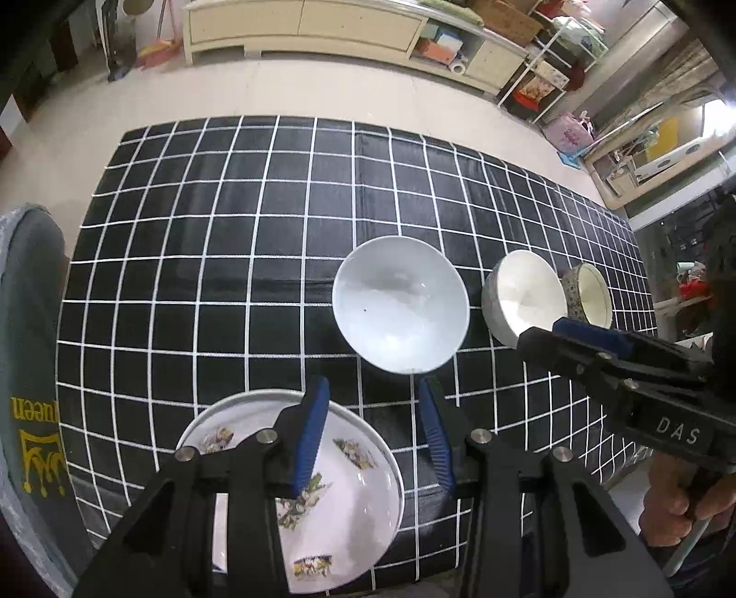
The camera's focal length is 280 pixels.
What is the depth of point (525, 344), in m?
0.133
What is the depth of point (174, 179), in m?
0.252
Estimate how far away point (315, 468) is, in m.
0.207
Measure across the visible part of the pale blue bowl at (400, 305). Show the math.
True size ≈ 12.2 cm
Edges: (349, 253), (451, 355)
Size in the image = √((451 - 349)² + (355 - 253)²) = 144 px
